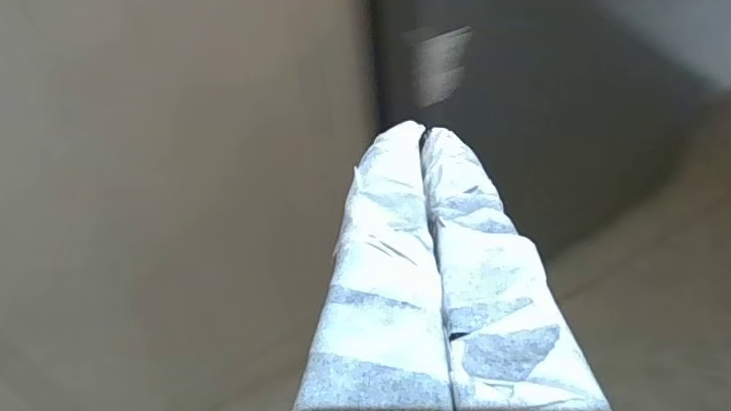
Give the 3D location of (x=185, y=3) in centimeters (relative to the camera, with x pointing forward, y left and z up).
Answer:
(68.5, 19.0, 21.4)

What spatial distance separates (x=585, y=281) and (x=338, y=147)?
0.61 meters

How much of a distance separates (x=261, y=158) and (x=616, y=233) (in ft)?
2.42

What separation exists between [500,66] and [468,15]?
3.56 inches

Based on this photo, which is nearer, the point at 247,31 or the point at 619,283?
the point at 247,31

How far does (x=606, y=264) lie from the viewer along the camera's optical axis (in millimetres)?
1266

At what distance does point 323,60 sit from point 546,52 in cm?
28.1

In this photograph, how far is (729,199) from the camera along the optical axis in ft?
4.25

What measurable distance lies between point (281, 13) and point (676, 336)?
35.91 inches

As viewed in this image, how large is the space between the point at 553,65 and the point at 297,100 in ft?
1.07

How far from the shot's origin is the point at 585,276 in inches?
49.44

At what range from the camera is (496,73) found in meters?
0.82

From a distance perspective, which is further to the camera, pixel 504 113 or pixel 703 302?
pixel 703 302

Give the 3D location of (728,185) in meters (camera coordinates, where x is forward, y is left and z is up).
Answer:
(1.300, -0.722, 0.040)

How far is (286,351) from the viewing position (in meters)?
1.18

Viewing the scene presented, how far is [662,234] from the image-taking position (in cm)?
126.9

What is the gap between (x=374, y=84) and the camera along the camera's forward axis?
2.717ft

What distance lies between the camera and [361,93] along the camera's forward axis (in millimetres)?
835

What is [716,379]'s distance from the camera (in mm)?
1129

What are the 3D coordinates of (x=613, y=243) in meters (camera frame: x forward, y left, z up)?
(1.272, -0.480, -0.073)
